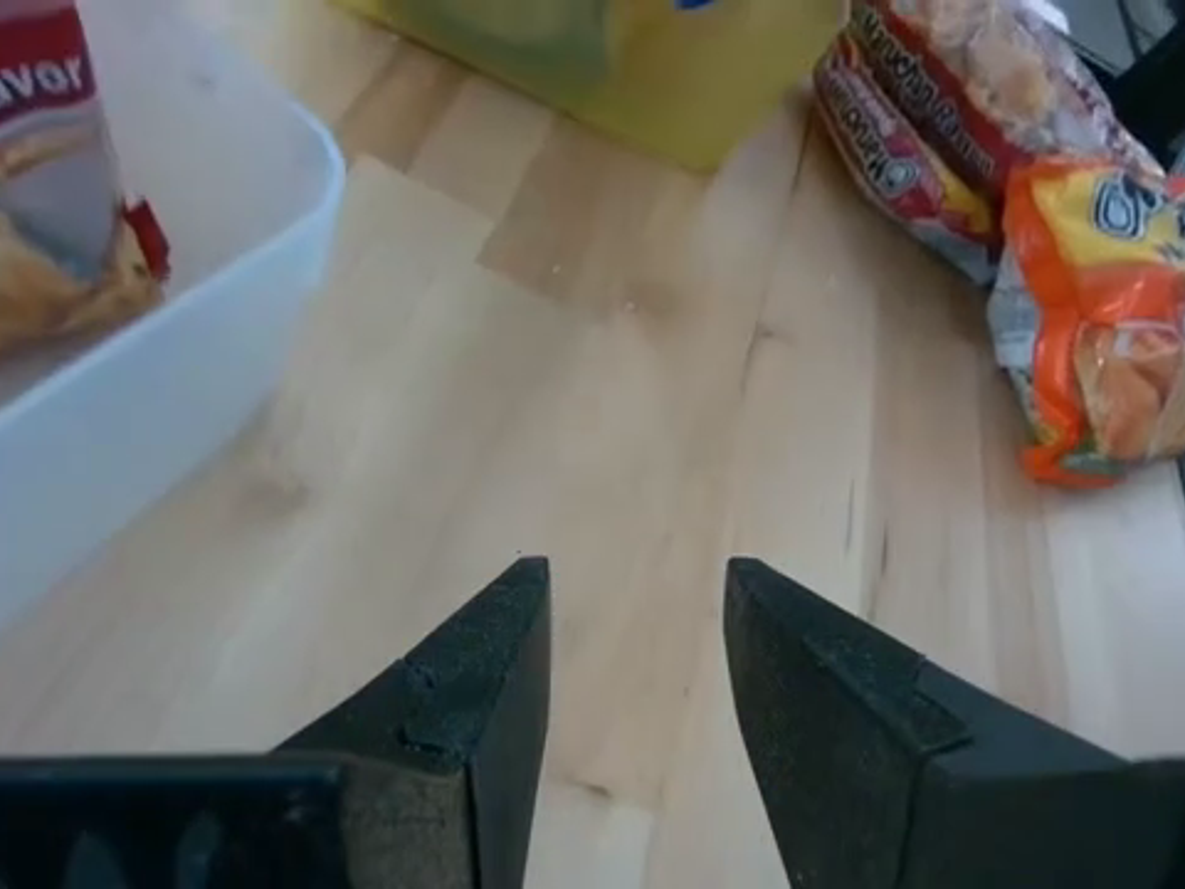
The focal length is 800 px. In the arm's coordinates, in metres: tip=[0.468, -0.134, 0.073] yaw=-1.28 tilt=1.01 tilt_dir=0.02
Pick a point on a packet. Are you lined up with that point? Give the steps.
Packet: pixel (1134, 245)
Where the gripper would land, going straight down: (481, 727)
Error right in the picture ≈ 0.180 m
Error up in the picture ≈ 0.148 m
Picture right, in the arm's axes = (cos(yaw), sin(yaw)) = (cos(-1.28), sin(-1.28)) = (0.287, -0.958)
Picture up, in the arm's axes = (-sin(yaw), cos(yaw)) = (0.958, 0.287)
Move = error right × picture right + error up × picture up = 0.180 × (0.287, -0.958) + 0.148 × (0.958, 0.287) = (0.193, -0.130) m
New position = tip + move = (0.468, -0.134) + (0.193, -0.130) = (0.661, -0.264) m
Distance to move = √(0.193² + (-0.130)²) = 0.233 m
Lined up (within 0.02 m)? 0.233 ≥ 0.02, so no
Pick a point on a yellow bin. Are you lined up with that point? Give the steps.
Yellow bin: pixel (672, 70)
Where the gripper would land, going straight down: (481, 727)
Error right in the picture ≈ 0.038 m
Error up in the picture ≈ 0.200 m
Picture right, in the arm's axes = (cos(yaw), sin(yaw)) = (cos(-1.28), sin(-1.28)) = (0.287, -0.958)
Picture up, in the arm's axes = (-sin(yaw), cos(yaw)) = (0.958, 0.287)
Move = error right × picture right + error up × picture up = 0.038 × (0.287, -0.958) + 0.200 × (0.958, 0.287) = (0.203, 0.021) m
New position = tip + move = (0.468, -0.134) + (0.203, 0.021) = (0.671, -0.113) m
Distance to move = √(0.203² + 0.021²) = 0.204 m
Lined up (within 0.02 m)? 0.204 ≥ 0.02, so no
